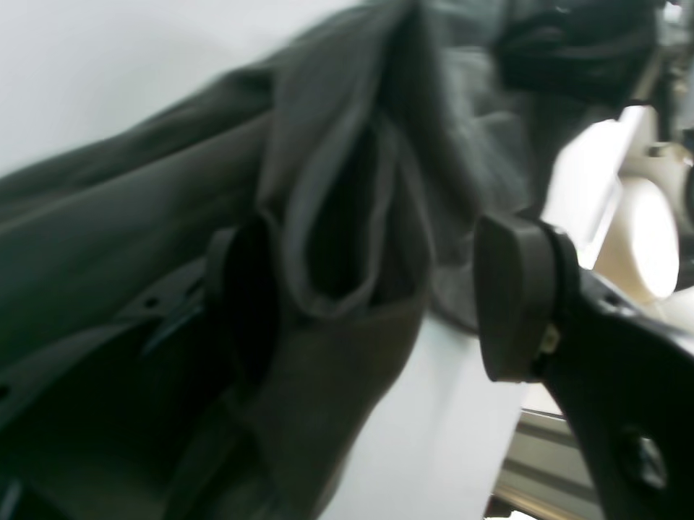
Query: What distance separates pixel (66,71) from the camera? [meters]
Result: 0.135 meters
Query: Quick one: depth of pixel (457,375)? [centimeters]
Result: 22.2 centimeters
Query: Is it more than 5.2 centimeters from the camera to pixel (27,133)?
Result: yes
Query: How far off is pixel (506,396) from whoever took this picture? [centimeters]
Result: 24.3 centimeters
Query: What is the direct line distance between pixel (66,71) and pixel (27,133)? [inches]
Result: 0.9 inches
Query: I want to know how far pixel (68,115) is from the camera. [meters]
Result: 0.134 meters
